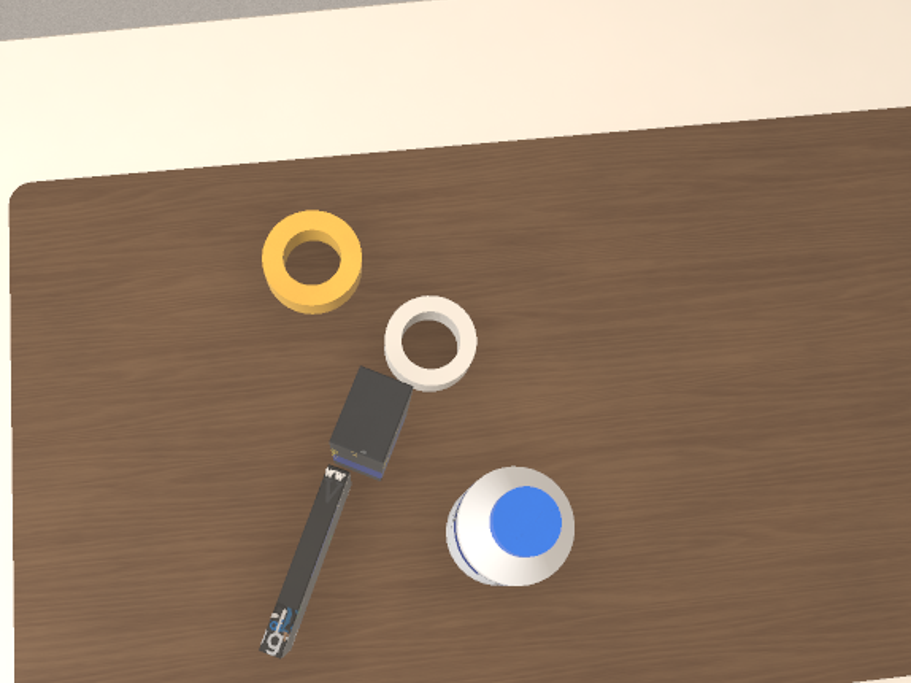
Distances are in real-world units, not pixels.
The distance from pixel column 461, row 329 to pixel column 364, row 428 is 109 millimeters.
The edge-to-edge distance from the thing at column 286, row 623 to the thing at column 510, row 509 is 54 millimeters.
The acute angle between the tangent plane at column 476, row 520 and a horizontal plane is 57 deg.
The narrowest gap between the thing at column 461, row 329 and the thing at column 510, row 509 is 55 millimeters.
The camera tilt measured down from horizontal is 76 deg.
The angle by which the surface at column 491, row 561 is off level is 57 deg.
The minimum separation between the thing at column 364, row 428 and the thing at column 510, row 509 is 40 millimeters.
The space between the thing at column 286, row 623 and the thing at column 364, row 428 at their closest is 7 millimeters.
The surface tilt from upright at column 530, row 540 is 90 deg.
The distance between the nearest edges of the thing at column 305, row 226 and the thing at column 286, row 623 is 91 millimeters.
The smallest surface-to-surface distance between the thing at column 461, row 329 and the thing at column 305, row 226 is 28 millimeters.
